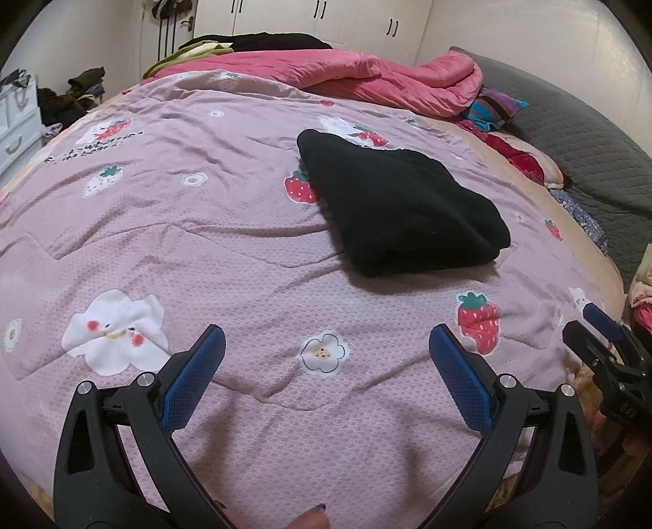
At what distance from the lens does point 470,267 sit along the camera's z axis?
0.821 ft

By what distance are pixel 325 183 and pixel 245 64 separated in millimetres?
724

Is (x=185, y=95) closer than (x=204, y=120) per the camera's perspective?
No

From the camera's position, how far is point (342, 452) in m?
0.112

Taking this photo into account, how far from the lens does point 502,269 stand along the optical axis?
0.857ft

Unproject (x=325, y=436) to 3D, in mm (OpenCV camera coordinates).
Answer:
(0, 101, 118)

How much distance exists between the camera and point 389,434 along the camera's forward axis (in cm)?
12.3

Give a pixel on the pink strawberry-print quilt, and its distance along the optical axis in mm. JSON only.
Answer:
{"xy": [203, 243], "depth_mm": 207}

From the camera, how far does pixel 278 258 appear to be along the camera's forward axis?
0.215 metres

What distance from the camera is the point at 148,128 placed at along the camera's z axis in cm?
34.5

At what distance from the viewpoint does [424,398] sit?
0.466ft

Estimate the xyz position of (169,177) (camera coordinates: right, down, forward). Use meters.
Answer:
(-0.198, -0.105, 0.262)

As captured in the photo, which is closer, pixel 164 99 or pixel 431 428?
pixel 431 428

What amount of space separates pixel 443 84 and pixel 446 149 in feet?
3.079

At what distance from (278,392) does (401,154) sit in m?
0.337

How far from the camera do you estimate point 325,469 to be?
4.06 inches

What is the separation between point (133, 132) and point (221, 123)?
0.611 feet

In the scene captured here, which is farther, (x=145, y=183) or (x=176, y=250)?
(x=145, y=183)

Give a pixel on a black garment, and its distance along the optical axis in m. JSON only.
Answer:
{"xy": [401, 203], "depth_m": 0.201}
